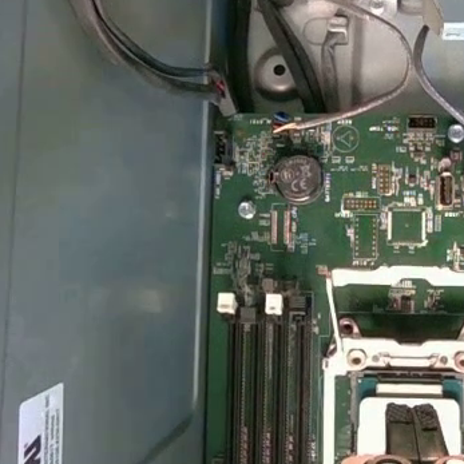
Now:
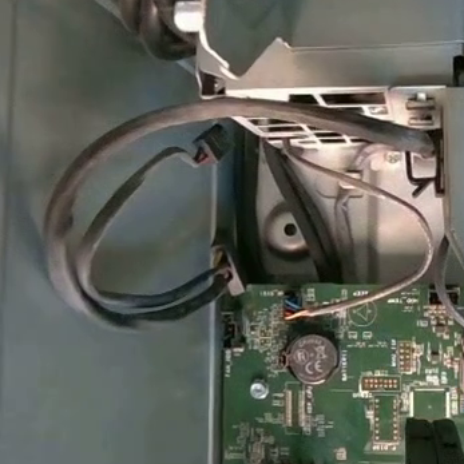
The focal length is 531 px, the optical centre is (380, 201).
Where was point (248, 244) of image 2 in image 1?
[239, 84]
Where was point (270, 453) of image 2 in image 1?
[256, 269]
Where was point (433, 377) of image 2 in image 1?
[411, 199]
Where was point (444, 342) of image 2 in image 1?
[421, 167]
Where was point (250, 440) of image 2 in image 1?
[237, 257]
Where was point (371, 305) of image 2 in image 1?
[353, 131]
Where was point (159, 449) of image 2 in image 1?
[155, 223]
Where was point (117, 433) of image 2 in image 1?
[118, 174]
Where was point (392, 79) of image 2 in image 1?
out of view
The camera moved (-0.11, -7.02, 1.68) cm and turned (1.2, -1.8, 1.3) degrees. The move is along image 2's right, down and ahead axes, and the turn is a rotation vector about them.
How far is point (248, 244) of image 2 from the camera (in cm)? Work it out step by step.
In image 1: (239, 84)
Lens distortion: small
Corrected for the turn = (239, 84) rotated by (-1.2, 1.8, -1.3) degrees = (255, 99)
Parallax in y = 99 − 244 = -145 px
Pixels from centre = 99 − 201 = -102 px
Depth = (focal length × move down − pixels from centre × move ahead) ÷ parallax = (531 × (-7.02) − (-102) × 1.68) ÷ (-145) = (-3727.62 − (-171.36)) ÷ (-145) = -3556.26 ÷ (-145) = 24.5 cm
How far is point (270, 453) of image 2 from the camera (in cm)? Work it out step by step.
In image 1: (256, 269)
Lens distortion: small
Corrected for the turn = (256, 269) rotated by (-1.2, 1.8, -1.3) degrees = (275, 282)
Parallax in y = 282 − 453 = -171 px
Pixels from centre = 282 − 201 = 81 px
Depth = (focal length × move down − pixels from centre × move ahead) ÷ parallax = (531 × (-7.02) − 81 × 1.68) ÷ (-171) = (-3727.62 − 136.08) ÷ (-171) = -3863.7 ÷ (-171) = 22.6 cm
